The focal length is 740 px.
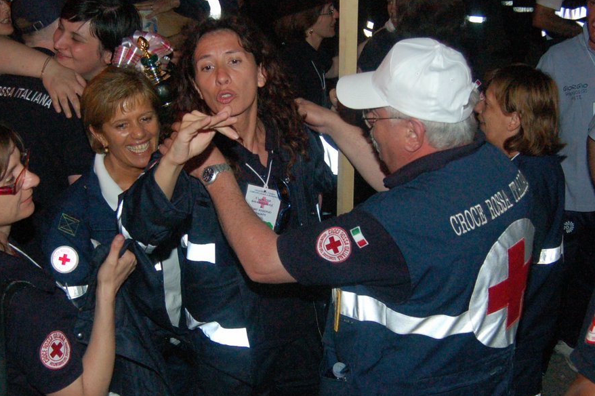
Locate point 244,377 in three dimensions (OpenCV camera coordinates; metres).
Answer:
(-0.21, 0.71, 2.95)

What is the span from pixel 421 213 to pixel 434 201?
62 mm

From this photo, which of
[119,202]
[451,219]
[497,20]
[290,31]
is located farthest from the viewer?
[497,20]

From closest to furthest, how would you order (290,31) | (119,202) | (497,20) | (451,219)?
(451,219) < (119,202) < (290,31) < (497,20)

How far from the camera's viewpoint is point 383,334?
91.8 inches

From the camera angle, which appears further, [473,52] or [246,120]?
[473,52]

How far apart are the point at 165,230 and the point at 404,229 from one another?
83 cm

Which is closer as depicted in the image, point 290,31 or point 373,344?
point 373,344

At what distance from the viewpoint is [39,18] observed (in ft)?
13.2

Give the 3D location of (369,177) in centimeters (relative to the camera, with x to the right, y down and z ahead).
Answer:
(32, -9, 328)

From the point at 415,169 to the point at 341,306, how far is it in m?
0.50

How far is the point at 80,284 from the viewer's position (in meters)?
2.77

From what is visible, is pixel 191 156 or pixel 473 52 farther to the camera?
pixel 473 52

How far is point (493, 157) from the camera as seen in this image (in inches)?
96.5

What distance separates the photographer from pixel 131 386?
2591mm

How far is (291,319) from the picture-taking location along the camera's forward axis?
9.93 ft

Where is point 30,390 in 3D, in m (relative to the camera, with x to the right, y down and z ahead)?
(-0.84, 0.60, 2.30)

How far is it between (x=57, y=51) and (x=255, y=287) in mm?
1731

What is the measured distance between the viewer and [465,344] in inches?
93.0

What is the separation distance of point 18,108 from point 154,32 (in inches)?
31.0

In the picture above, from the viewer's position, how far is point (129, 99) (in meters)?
3.02

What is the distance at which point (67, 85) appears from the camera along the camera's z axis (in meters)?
3.47

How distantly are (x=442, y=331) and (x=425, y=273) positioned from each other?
8.3 inches
